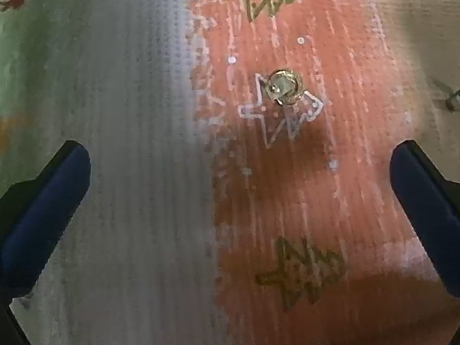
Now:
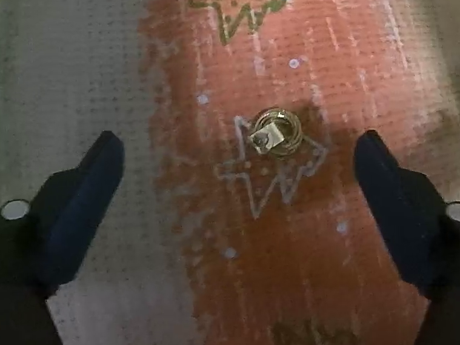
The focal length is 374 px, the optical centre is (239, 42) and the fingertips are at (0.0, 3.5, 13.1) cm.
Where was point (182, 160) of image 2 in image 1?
[214, 101]
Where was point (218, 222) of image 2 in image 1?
[239, 147]
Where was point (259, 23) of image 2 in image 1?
[276, 10]
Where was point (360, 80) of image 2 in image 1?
[349, 57]
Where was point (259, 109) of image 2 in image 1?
[273, 70]
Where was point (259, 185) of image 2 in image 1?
[271, 124]
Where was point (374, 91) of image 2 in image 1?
[360, 66]
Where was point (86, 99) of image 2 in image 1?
[145, 52]
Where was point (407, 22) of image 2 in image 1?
[388, 19]
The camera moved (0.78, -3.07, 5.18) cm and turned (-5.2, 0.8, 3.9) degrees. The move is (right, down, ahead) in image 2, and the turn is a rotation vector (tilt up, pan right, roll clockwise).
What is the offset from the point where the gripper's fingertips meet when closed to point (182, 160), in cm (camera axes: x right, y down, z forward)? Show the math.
Same point in image 1: (214, 101)
Lens distortion: small
Corrected for the turn = (214, 101) rotated by (5.2, -0.8, -3.9) degrees = (212, 68)
Disparity in y = 68 - 160 = -92 px
Pixels from centre = 68 - 42 = 26 px
Depth = (focal length * move down - pixels from centre * move ahead) / disparity = (374 * (-3.07) - 26 * 5.18) / (-92) = (-1148.18 - 134.68) / (-92) = -1282.86 / (-92) = 13.9 cm
Right of the camera ~ -2.2 cm
Down from the camera ~ 4.6 cm
Offset = (right, down, depth) - fingertips = (-2.2, 4.6, 13.9) - (0.0, 3.5, 13.1) = (-2.2, 1.1, 0.8) cm
Between the fingers? maybe
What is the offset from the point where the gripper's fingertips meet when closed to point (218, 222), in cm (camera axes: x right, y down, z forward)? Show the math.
Same point in image 1: (239, 147)
Lens distortion: too large to triangulate
Depth ~ 12.3 cm
Right of the camera ~ -0.8 cm
Down from the camera ~ 6.5 cm
Offset = (right, down, depth) - fingertips = (-0.8, 6.5, 12.3) - (0.0, 3.5, 13.1) = (-0.8, 3.0, -0.8) cm
Between the fingers? no
